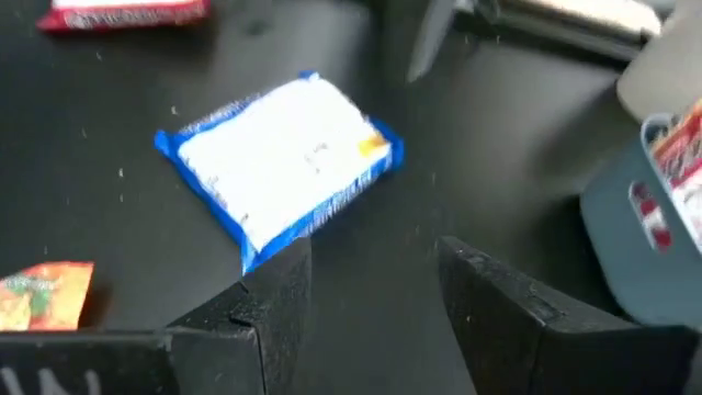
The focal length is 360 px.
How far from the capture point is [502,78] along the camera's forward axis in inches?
14.85

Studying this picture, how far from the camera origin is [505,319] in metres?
0.07

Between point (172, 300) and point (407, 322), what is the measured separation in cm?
14.2

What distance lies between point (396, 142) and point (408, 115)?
0.06 metres

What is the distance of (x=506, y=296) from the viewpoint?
0.227ft

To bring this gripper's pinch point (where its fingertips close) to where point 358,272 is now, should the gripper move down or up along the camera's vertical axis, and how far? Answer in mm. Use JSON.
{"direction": "down", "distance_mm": 33}

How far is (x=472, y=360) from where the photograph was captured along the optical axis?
85 mm

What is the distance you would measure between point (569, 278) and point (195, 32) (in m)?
0.37

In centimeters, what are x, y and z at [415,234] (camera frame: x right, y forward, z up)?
(4.8, 25.9, -2.9)

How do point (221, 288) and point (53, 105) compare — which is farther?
point (53, 105)

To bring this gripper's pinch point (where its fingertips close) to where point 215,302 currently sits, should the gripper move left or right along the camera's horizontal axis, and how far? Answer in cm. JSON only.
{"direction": "left", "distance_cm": 3.5}

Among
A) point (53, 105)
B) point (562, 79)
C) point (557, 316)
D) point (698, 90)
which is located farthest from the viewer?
point (562, 79)

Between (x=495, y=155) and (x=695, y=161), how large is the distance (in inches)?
5.13

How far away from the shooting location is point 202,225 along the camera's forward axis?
23.0 centimetres

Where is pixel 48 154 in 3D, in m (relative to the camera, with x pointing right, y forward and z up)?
(-0.197, 0.233, 0.027)

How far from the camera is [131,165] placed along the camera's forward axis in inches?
9.48

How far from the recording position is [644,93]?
0.38 metres

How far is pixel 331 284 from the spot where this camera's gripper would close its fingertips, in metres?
0.13

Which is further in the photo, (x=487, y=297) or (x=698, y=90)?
(x=698, y=90)

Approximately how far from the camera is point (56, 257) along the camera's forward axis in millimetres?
203

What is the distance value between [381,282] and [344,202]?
0.06 metres

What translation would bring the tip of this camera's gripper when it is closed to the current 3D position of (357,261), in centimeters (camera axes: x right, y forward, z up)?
(-0.5, 13.0, -2.6)

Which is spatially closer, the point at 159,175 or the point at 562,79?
the point at 159,175

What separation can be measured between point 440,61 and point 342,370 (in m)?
0.31

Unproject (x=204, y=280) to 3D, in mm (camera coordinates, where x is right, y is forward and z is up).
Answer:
(-86, 214, -51)

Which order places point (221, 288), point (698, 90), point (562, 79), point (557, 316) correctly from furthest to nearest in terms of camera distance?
1. point (562, 79)
2. point (698, 90)
3. point (221, 288)
4. point (557, 316)

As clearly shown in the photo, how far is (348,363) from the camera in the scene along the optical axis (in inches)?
8.15
